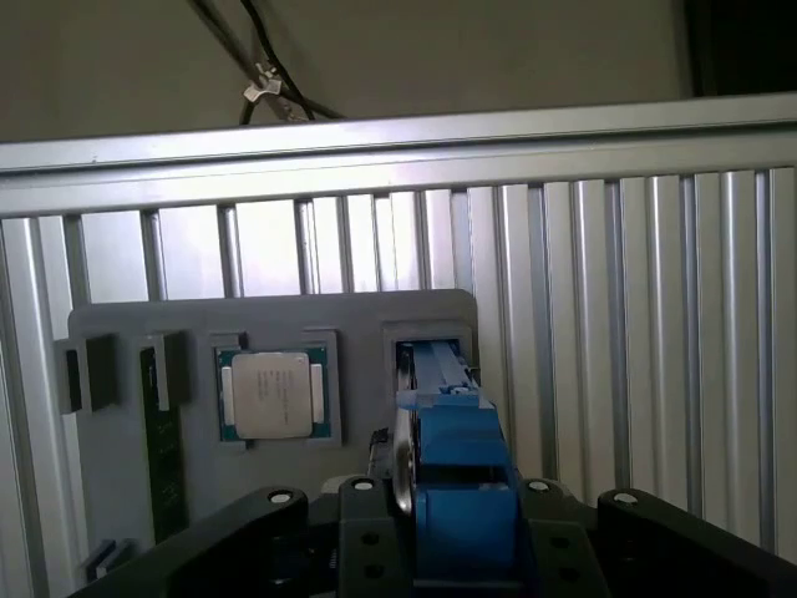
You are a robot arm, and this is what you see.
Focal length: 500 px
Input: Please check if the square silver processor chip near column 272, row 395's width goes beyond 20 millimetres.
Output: yes
